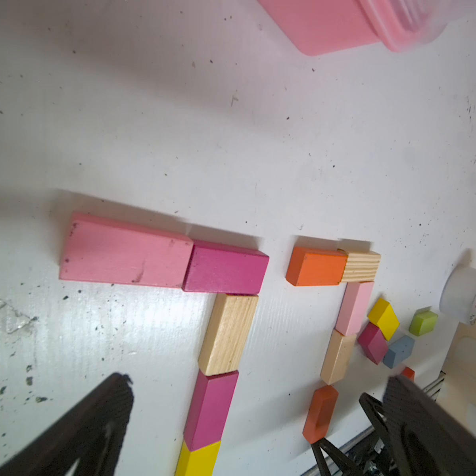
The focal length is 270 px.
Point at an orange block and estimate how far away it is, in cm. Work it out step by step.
Location: (317, 266)
Opposite edges: (315, 285), (318, 249)
Apparent size = √((318 − 315)² + (285 − 249)²) = 36 px
True size ≈ 3.1 cm
Distance = focal length × true size / apparent size = 270 × 3.1 / 36 = 23.2 cm
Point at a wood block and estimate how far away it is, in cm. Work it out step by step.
Location: (233, 313)
Opposite edges: (215, 374), (238, 295)
Apparent size = √((238 − 215)² + (374 − 295)²) = 82 px
True size ≈ 5.9 cm
Distance = focal length × true size / apparent size = 270 × 5.9 / 82 = 19.4 cm
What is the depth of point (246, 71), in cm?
16.1
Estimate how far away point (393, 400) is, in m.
0.09
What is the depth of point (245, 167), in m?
0.18
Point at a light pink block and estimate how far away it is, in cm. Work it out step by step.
Location: (357, 294)
Opposite edges: (346, 335), (361, 282)
Apparent size = √((361 − 346)² + (335 − 282)²) = 55 px
True size ≈ 5.8 cm
Distance = focal length × true size / apparent size = 270 × 5.8 / 55 = 28.5 cm
